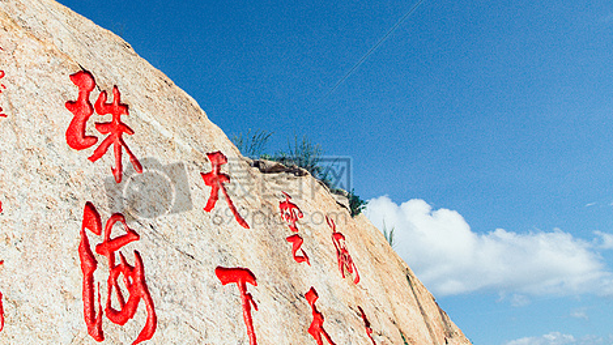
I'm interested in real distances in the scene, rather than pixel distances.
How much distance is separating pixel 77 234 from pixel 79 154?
0.79 meters

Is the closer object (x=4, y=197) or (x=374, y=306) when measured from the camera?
(x=4, y=197)

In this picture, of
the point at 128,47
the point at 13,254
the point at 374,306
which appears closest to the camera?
the point at 13,254

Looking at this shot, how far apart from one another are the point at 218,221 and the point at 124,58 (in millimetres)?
2254

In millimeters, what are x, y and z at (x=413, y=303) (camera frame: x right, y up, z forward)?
(1868, -2373, 9602)

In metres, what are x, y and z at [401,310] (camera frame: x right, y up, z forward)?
(1.51, -2.27, 8.73)

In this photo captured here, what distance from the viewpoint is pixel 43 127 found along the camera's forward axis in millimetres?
4148

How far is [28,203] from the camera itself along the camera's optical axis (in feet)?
12.0

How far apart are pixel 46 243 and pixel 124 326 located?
87 cm

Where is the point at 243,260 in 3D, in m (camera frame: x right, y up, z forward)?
(-0.68, -0.94, 5.45)

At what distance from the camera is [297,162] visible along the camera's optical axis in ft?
35.0

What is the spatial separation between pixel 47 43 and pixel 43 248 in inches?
86.2

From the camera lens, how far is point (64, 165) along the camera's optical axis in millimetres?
4117

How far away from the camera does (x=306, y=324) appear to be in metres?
5.75

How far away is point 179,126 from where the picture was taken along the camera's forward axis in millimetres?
5936

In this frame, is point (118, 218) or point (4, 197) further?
point (118, 218)

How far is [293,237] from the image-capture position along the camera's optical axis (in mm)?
6658

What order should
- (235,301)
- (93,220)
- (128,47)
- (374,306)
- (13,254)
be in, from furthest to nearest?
(374,306) → (128,47) → (235,301) → (93,220) → (13,254)

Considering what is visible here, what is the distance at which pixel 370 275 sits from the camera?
835 centimetres

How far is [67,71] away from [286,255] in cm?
325

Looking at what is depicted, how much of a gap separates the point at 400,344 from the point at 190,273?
13.7 ft

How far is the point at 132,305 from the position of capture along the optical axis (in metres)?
3.97
